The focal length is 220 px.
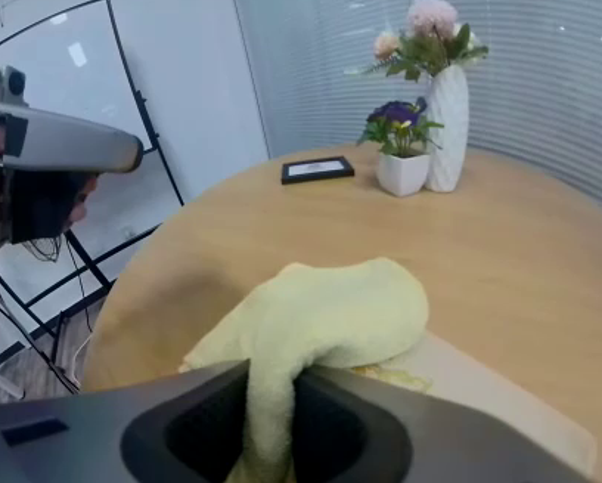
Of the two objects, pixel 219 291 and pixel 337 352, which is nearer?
pixel 337 352

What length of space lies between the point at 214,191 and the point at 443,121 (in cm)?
46.3

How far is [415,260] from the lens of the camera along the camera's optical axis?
232mm

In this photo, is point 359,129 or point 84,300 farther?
point 84,300

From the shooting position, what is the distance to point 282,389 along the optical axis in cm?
7.8

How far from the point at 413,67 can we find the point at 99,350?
22.56 inches

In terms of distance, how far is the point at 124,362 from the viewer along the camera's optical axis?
0.158 meters

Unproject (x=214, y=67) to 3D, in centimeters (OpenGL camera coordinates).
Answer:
(-49.4, 106.5, -109.4)

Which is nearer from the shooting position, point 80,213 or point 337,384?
point 337,384

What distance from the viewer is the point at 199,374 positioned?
0.255 feet

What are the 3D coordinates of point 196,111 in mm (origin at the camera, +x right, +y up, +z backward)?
(-614, 801, -1161)

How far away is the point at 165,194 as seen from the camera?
1.262 m

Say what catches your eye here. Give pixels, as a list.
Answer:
- soft pale-yellow cloth (325, 316)

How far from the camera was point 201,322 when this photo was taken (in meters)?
0.194

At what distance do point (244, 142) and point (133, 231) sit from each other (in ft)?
3.135

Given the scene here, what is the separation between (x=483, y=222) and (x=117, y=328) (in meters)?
0.486

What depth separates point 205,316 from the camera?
200 millimetres

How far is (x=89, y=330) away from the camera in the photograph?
1.022 metres
